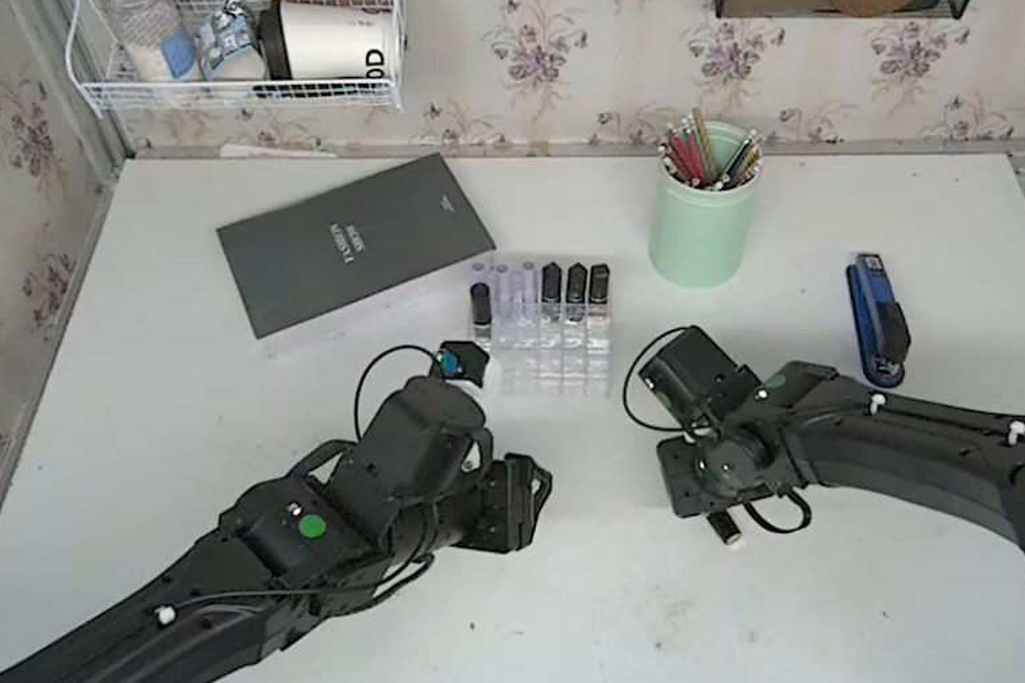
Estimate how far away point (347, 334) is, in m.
1.048
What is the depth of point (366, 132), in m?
1.247
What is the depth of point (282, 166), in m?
1.234
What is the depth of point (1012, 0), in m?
1.118
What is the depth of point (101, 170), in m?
1.235
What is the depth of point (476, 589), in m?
0.883
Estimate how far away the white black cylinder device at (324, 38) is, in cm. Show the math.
Real span: about 12.6 cm
Opposite edges: (255, 38), (392, 38)
Span in the image = 392 - 255 = 137 px
Focal length: about 990 px
Depth = focal length * real span / span in the image = 990 * 12.6 / 137 = 91.1 cm
